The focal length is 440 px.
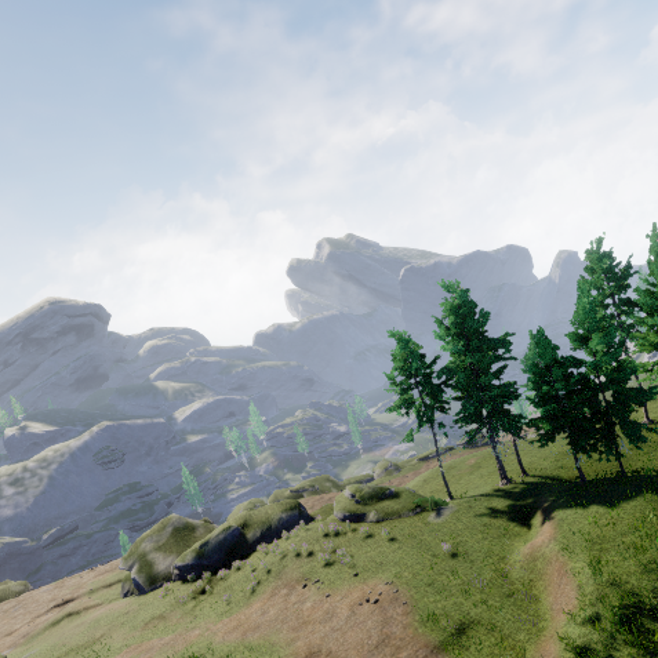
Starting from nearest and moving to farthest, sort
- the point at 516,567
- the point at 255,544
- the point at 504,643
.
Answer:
the point at 504,643, the point at 516,567, the point at 255,544

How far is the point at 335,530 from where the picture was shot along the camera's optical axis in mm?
28215

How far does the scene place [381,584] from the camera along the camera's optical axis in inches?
839

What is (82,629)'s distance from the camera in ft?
114

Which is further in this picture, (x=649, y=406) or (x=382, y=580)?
(x=649, y=406)

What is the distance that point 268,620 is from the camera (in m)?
22.9

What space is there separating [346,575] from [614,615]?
13980 mm

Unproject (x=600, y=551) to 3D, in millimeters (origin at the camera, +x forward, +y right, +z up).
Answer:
(16320, 10779, -8909)

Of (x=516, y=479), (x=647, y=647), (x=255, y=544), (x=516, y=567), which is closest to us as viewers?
(x=647, y=647)

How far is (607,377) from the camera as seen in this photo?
22.4 metres

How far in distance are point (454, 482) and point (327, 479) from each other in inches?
1320

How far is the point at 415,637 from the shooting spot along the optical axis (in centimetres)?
1689

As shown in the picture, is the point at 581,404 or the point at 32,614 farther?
the point at 32,614

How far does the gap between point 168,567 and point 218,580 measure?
8353 millimetres

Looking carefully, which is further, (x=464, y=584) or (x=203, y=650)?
(x=203, y=650)

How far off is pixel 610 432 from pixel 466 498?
32.1ft

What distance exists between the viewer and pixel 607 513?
18.3 metres

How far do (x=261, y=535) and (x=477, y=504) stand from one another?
17.4m

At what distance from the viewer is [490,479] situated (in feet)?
101

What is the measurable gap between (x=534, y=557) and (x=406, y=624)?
6.45 meters

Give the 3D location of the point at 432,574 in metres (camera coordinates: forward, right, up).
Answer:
(20.62, 5.16, -12.37)

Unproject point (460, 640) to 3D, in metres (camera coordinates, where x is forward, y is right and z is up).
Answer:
(16.22, 5.24, -12.56)

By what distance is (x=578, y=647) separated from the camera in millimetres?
12856
